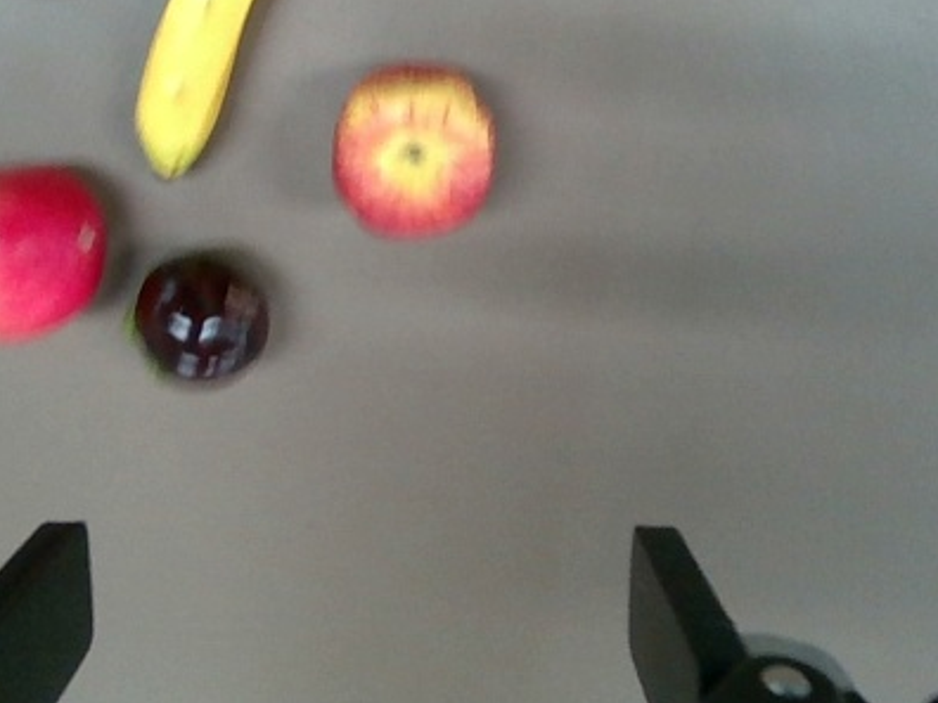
Q1. If the robot exchanged the positions of the dark plum and the apple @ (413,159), would the dark plum appear on the left or right of the apple?
A1. right

Q2. Looking from the bottom of the picture upward, is the dark plum seen earlier than the apple?
A2. yes

Q3. After the apple and the dark plum trade places, the apple ends up on which side of where it started in the image, right or left?
A3. left

Q4. If you slide a sheet of paper up over the printed photo from its bottom edge, which of the dark plum or the apple gets hidden first?
A4. the dark plum

